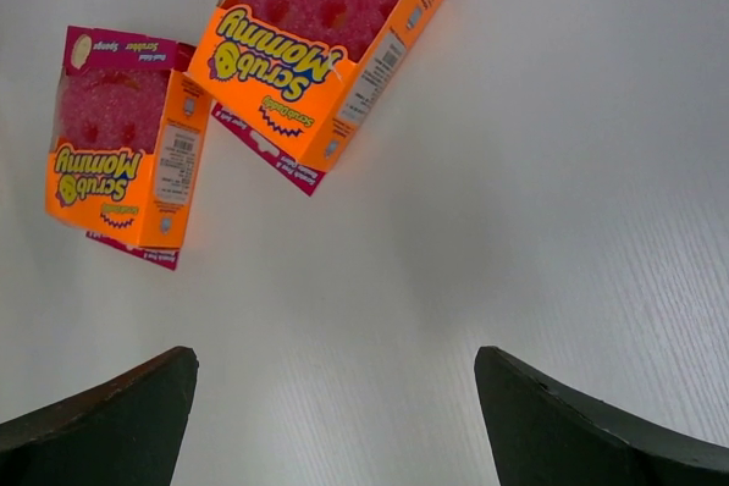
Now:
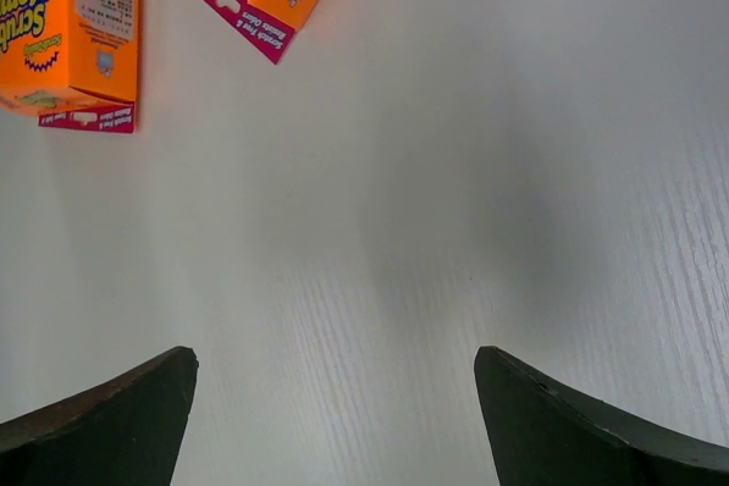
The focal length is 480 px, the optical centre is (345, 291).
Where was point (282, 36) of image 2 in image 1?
[315, 175]
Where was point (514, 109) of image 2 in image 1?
[501, 235]
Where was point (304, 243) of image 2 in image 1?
[337, 338]
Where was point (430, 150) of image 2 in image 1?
[438, 265]
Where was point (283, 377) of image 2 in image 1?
[322, 451]
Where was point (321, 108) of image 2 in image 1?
[349, 231]
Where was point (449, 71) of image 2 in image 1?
[450, 206]
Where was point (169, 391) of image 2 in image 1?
on the gripper
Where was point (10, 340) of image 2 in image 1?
hidden
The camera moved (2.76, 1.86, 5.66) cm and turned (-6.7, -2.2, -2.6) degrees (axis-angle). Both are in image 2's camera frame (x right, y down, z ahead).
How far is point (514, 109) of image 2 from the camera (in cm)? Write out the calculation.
In image 1: (501, 235)
Lens distortion: small
Without the rotation = (501, 235) rotated by (6.7, 2.2, 2.6) degrees = (529, 184)
Parallax in y = 184 - 109 = 75 px
Pixels from centre = 184 - 291 = -107 px
Depth = (focal length · move down - pixels from centre · move ahead) / parallax = (480 · 1.86 - (-107) · 5.66) / 75 = (892.8 - (-605.62)) / 75 = 1498.42 / 75 = 20.0 cm
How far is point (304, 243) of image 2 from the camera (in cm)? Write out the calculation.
In image 1: (337, 338)
Lens distortion: small
Without the rotation = (337, 338) rotated by (6.7, 2.2, 2.6) degrees = (355, 282)
Parallax in x = 355 - 304 = 51 px
Pixels from centre = 355 - 345 = 10 px
Depth = (focal length · move right - pixels from centre · move ahead) / parallax = (480 · 2.76 - 10 · 5.66) / 51 = (1324.8 - 56.6) / 51 = 1268.2 / 51 = 24.9 cm
